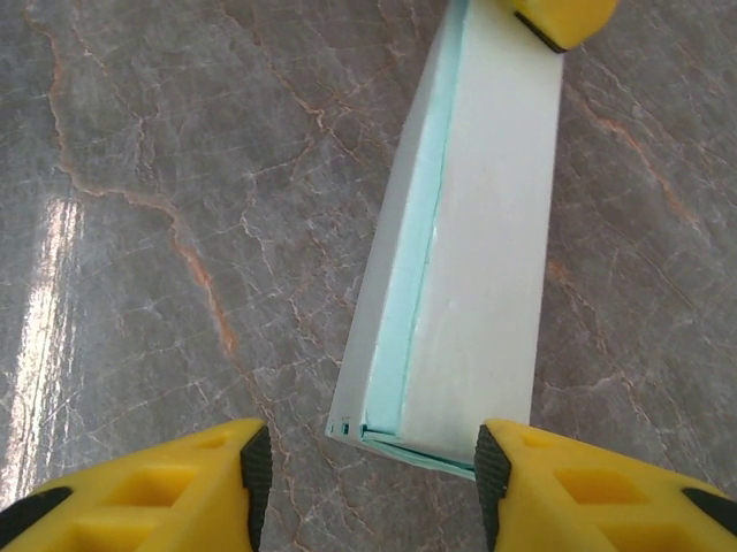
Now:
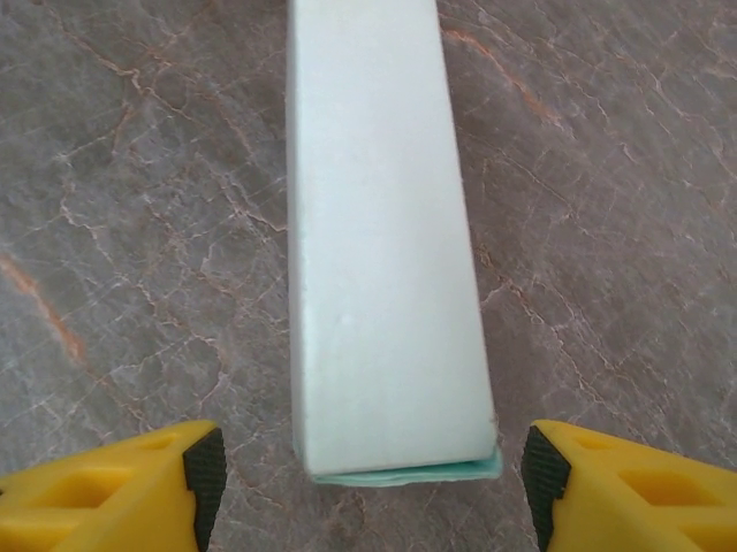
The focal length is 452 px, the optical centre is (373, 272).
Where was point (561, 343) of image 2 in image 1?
[664, 447]
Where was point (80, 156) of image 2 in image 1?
[264, 177]
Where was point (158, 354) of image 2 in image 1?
[294, 365]
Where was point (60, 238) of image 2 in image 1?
[235, 244]
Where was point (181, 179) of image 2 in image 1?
[341, 213]
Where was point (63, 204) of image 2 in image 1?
[244, 215]
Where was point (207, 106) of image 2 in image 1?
[375, 152]
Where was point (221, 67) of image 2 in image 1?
[392, 119]
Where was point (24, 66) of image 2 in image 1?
[237, 94]
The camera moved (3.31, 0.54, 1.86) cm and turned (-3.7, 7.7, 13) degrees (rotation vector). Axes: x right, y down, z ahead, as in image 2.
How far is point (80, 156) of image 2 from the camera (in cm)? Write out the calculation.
Match in image 1: (264, 177)
Lens distortion: small
Without the rotation = (264, 177) rotated by (3.7, -7.7, -13) degrees = (172, 177)
Shift in x = 172 - 80 = 92 px
Pixels from centre = 172 - 373 = -201 px
Depth = (focal length × move right - pixels from centre × move ahead) / shift = (452 × 3.31 - (-201) × 1.86) / 92 = (1496.12 - (-373.86)) / 92 = 1869.98 / 92 = 20.3 cm
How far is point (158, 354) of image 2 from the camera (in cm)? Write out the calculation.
Match in image 1: (294, 365)
Lens distortion: small
Without the rotation = (294, 365) rotated by (3.7, -7.7, -13) degrees = (252, 360)
Shift in x = 252 - 158 = 94 px
Pixels from centre = 252 - 373 = -121 px
Depth = (focal length × move right - pixels from centre × move ahead) / shift = (452 × 3.31 - (-121) × 1.86) / 94 = (1496.12 - (-225.06)) / 94 = 1721.18 / 94 = 18.3 cm
